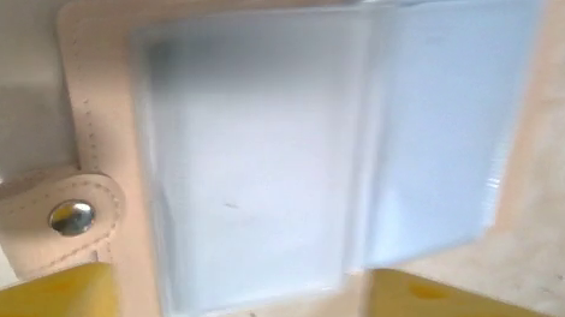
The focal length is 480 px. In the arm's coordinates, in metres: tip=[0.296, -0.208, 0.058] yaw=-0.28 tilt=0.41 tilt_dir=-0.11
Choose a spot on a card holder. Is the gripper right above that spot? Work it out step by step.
Card holder: pixel (171, 202)
Spot straight below the gripper: (181, 191)
Offset right in the image ≈ -0.002 m
Offset up in the image ≈ -0.003 m
Image right, in the arm's axes = (cos(yaw), sin(yaw)) = (cos(-0.28), sin(-0.28)) = (0.961, -0.276)
Image up, in the arm's axes = (-sin(yaw), cos(yaw)) = (0.276, 0.961)
Move = offset right * image right + offset up * image up = -0.002 * (0.961, -0.276) + (-0.003) * (0.276, 0.961) = (-0.003, -0.002) m
Target = tip + move = (0.296, -0.208) + (-0.003, -0.002) = (0.293, -0.210) m
Length of the move = sqrt((-0.003)^2 + (-0.002)^2) = 0.004 m
Lined up (within 0.02 m)? 0.004 < 0.02, so yes
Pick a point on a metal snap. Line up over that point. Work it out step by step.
Metal snap: pixel (72, 217)
Spot straight below the gripper: (181, 191)
Offset right in the image ≈ -0.028 m
Offset up in the image ≈ 0.001 m
Image right, in the arm's axes = (cos(yaw), sin(yaw)) = (cos(-0.28), sin(-0.28)) = (0.961, -0.276)
Image up, in the arm's axes = (-sin(yaw), cos(yaw)) = (0.276, 0.961)
Move = offset right * image right + offset up * image up = -0.028 * (0.961, -0.276) + 0.001 * (0.276, 0.961) = (-0.027, 0.009) m
Target = tip + move = (0.296, -0.208) + (-0.027, 0.009) = (0.269, -0.199) m
Length of the move = sqrt((-0.027)^2 + 0.009^2) = 0.028 m
Lined up before the move (within 0.02 m)? 0.028 >= 0.02, so no
